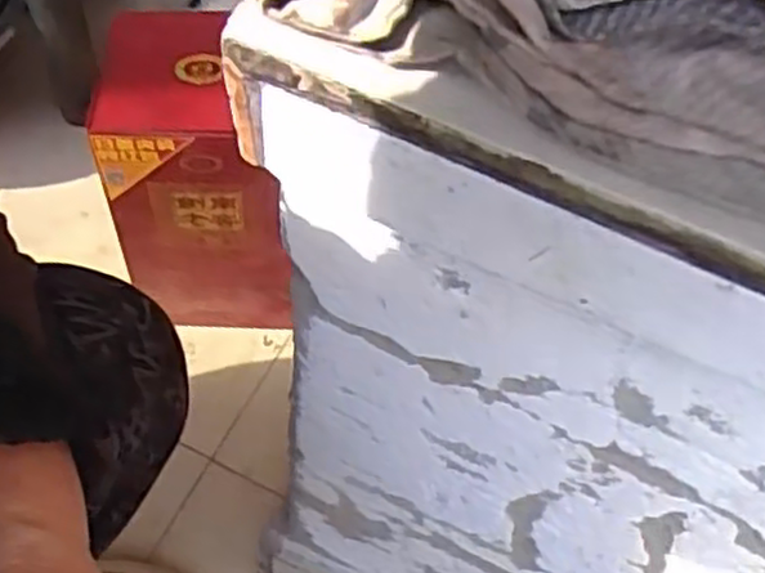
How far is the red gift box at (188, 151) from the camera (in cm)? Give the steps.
Endpoints: (138, 11), (232, 327)
Physical size ~ 27.9 cm
Apparent size = sqrt((232 - 138)**2 + (327 - 11)**2) = 330 px
Focal length ~ 910 px
Distance = focal length * physical size / apparent size = 910 * 27.9 / 330 = 76.9 cm
